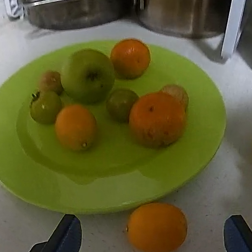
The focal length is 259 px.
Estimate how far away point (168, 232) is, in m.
0.142
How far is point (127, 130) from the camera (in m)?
0.216
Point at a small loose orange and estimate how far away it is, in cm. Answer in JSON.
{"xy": [156, 226], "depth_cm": 14.2}
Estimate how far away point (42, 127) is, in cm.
21.3
